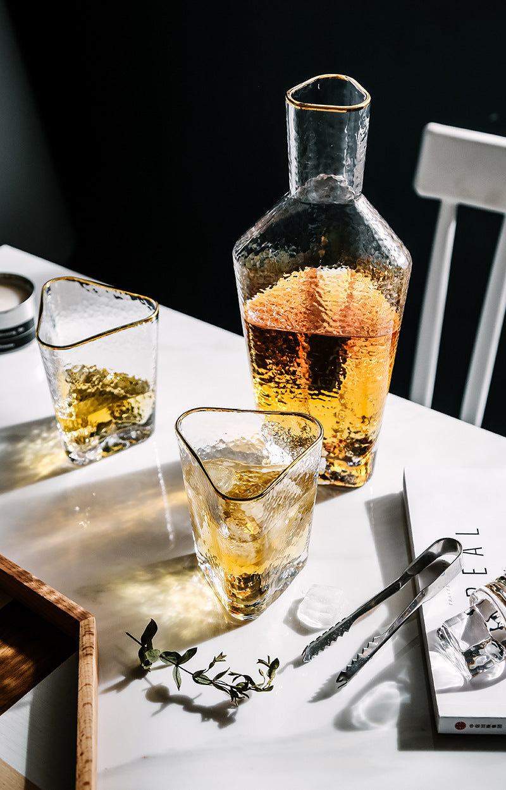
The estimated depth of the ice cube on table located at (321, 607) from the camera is 64.4 cm.
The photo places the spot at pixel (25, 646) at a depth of 63.4 cm.
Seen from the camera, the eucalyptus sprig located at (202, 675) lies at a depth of 60.4 cm.
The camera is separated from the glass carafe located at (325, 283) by 65.0 cm.
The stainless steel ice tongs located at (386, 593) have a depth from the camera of 63.5 cm.
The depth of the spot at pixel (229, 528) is 60.0 cm.
